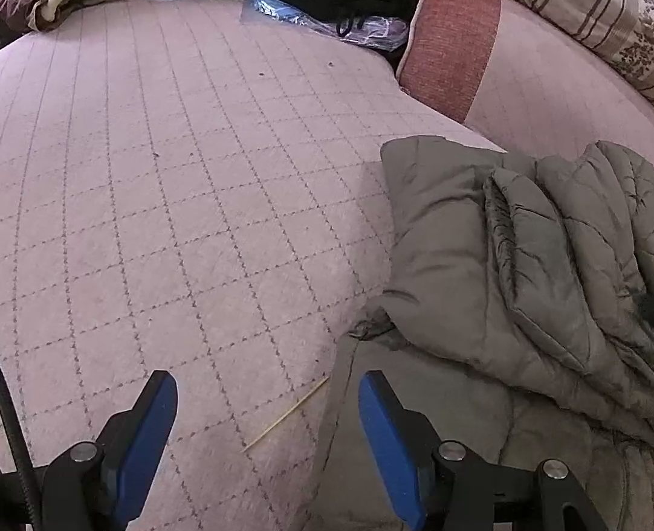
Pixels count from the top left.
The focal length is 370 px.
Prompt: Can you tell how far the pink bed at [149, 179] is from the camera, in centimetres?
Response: 23.3 cm

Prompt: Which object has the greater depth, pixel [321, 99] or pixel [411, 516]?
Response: pixel [321, 99]

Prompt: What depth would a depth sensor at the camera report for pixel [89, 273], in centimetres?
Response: 17.9 cm

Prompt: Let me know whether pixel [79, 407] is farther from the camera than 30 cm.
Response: nope

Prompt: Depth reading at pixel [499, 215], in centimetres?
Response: 21.5 cm

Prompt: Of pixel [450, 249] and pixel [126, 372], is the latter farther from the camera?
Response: nope

